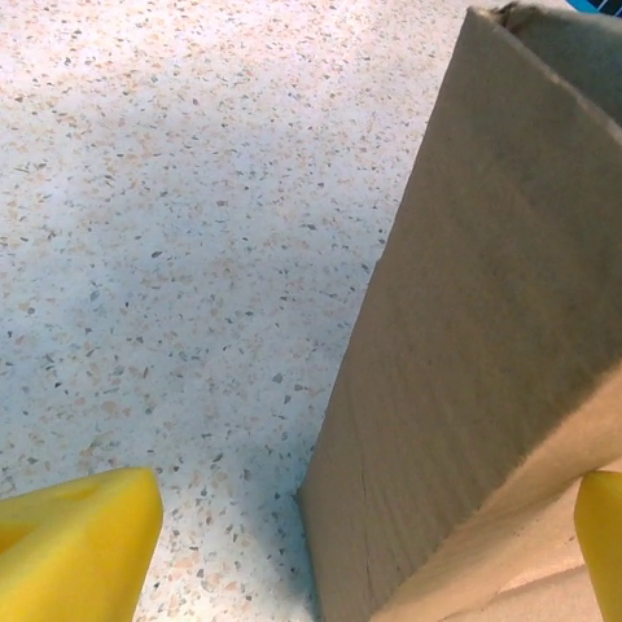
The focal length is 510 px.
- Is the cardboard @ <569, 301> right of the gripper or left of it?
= right
